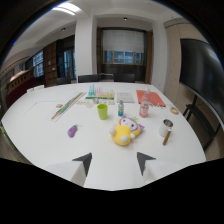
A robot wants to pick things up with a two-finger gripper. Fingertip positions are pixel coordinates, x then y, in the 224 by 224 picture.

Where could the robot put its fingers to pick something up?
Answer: [[164, 134], [171, 136]]

